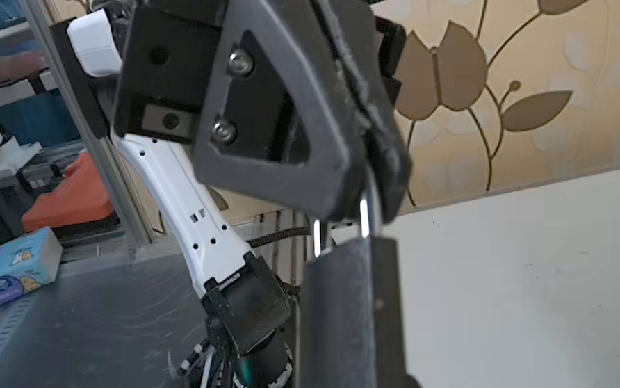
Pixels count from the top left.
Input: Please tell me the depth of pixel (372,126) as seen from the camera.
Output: 10.6 cm.
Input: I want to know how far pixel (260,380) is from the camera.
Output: About 53.6 cm.
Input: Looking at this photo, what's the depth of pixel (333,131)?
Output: Maybe 10.1 cm.
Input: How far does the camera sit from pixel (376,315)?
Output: Depth: 8.8 cm.
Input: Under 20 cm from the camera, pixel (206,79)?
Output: Yes.
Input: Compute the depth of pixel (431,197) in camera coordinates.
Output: 83.8 cm from the camera.
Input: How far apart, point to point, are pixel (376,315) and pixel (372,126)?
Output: About 3.9 cm, straight-line.
